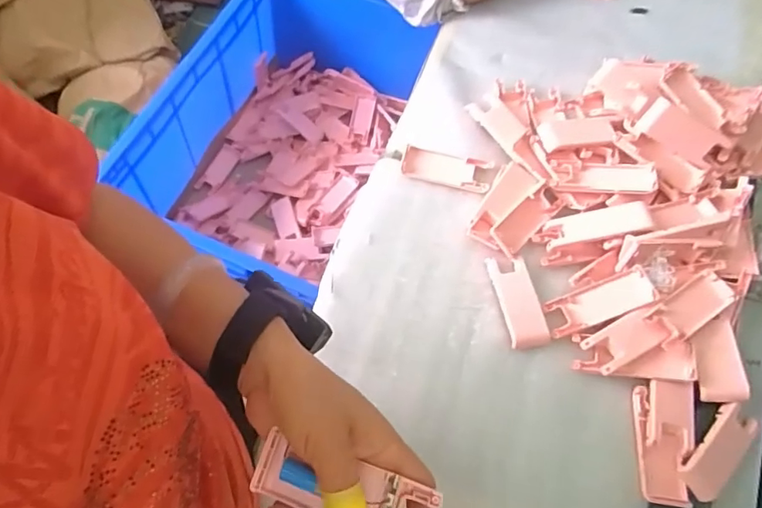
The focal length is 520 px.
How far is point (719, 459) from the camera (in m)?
0.48
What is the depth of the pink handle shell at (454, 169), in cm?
62.7
